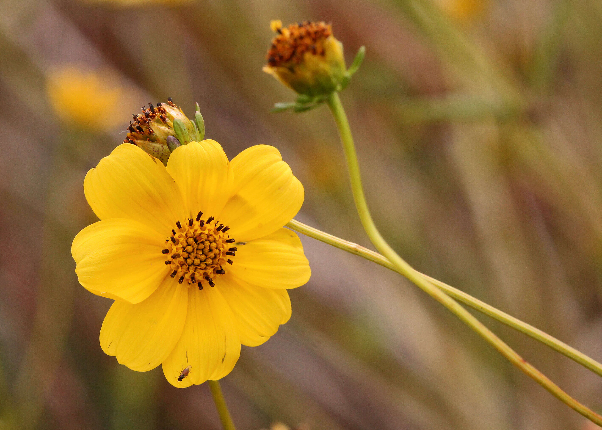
is the yellow petal at pixel [204, 340] thinner than 0.9 inches across
Answer: yes
